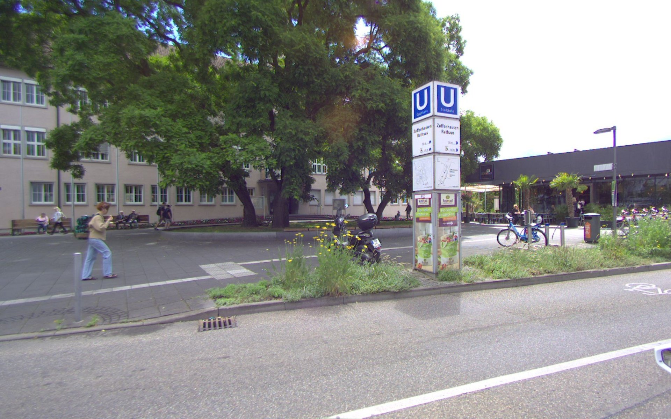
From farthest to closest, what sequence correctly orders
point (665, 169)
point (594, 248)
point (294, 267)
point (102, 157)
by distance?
1. point (102, 157)
2. point (665, 169)
3. point (594, 248)
4. point (294, 267)

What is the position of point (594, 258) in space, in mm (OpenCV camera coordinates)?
(6727, 1178, 9005)

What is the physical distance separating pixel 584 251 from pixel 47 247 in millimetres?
17432

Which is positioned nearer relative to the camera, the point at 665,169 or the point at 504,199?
the point at 665,169

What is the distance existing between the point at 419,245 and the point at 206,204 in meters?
27.3

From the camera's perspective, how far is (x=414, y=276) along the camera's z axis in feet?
24.1

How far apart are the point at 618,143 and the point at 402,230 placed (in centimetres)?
1379

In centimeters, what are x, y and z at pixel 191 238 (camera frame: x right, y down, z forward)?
(-604, 105, 1415)

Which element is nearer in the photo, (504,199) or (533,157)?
(533,157)

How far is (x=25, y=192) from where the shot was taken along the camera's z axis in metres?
24.6

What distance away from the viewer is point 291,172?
12213 millimetres

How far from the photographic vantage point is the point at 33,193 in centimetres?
2883

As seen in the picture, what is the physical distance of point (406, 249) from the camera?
1108 centimetres

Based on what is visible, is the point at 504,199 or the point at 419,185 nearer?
the point at 419,185

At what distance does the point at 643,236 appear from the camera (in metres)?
10.9

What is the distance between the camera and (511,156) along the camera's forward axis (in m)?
23.7

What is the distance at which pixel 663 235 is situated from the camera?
424 inches

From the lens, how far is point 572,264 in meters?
8.33

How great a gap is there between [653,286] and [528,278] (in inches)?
96.4

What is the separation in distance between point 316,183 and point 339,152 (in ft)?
84.1

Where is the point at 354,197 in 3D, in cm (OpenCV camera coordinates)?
(199, -167, 4030)

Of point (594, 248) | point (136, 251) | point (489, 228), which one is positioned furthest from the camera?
point (489, 228)

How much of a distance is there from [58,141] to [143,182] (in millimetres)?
11945
